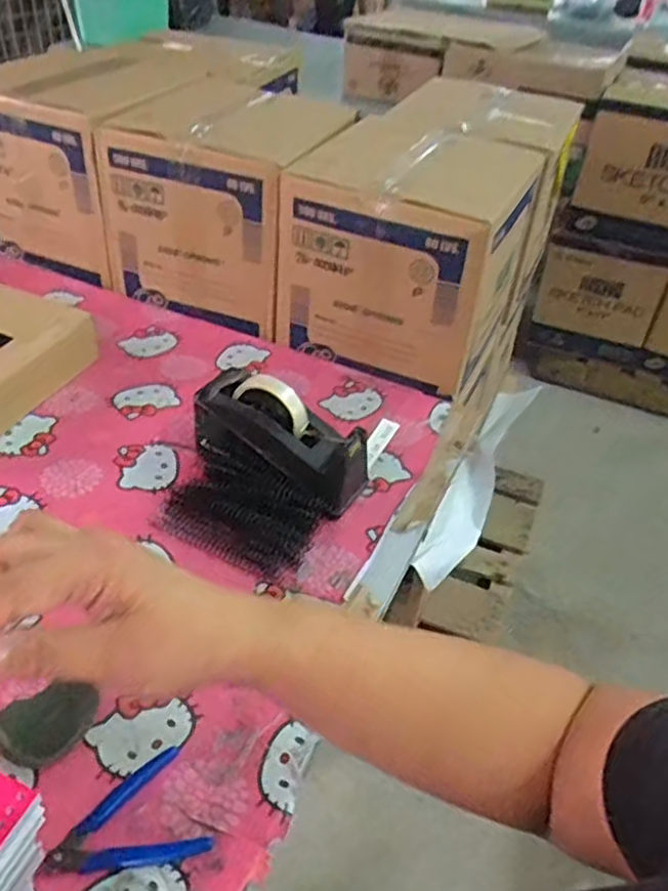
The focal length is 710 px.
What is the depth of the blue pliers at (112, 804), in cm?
53.6
